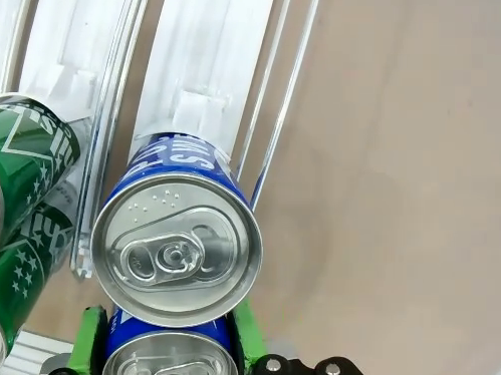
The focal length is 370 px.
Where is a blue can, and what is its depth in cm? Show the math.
Pixel: (176, 244)
Edges: (112, 193), (254, 279)
Size in pixels = sqrt((254 - 112)**2 + (279 - 193)**2) = 166 px
Physical size ~ 5.0 cm
Depth = focal length * physical size / size in pixels = 370 * 5.0 / 166 = 11.1 cm
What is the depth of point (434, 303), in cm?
30.3
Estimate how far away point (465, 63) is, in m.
0.216
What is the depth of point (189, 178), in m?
0.102
